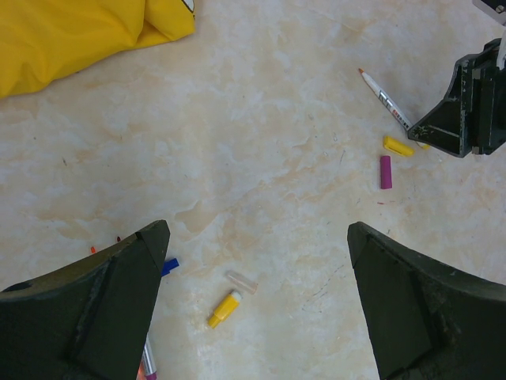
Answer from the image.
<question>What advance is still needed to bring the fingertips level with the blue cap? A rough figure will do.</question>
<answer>2in.</answer>
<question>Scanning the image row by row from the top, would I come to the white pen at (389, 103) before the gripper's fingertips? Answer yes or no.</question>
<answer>Yes.</answer>
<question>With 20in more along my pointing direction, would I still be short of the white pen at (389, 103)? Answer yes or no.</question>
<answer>No.</answer>
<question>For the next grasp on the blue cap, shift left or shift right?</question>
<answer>Left.</answer>
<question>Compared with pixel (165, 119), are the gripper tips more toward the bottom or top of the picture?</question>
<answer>Bottom.</answer>
